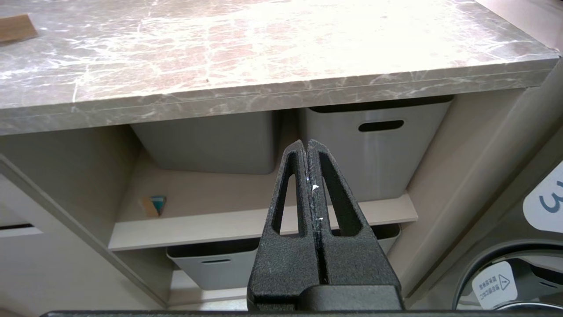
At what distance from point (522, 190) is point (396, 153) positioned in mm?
194

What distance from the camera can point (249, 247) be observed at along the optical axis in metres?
0.80

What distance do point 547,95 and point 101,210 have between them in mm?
796

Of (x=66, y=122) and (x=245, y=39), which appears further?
(x=245, y=39)

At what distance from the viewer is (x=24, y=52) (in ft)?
1.23

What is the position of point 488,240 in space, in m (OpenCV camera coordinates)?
(0.329, 0.129, 0.440)

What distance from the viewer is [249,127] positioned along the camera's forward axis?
0.60 m

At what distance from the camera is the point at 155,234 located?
639 mm

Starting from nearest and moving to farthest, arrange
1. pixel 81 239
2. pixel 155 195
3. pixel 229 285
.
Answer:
pixel 81 239 < pixel 155 195 < pixel 229 285

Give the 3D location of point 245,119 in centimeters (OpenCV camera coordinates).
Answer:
(-8.0, -8.4, 58.7)

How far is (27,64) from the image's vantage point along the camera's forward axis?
13.88 inches

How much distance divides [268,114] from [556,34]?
443 millimetres

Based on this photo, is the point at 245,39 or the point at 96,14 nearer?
the point at 245,39

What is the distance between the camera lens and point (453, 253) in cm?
61.3

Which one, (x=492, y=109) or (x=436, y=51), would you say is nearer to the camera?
(x=436, y=51)

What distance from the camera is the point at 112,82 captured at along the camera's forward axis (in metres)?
0.31

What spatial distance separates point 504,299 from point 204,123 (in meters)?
0.59

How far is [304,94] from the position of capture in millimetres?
304

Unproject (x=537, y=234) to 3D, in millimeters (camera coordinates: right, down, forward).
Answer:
(324, 95, 349)

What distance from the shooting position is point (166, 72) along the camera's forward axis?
31.9 cm

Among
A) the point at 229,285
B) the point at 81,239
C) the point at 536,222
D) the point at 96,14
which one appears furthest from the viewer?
the point at 229,285

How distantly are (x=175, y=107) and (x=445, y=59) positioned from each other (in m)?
0.30

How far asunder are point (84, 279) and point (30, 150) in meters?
0.41
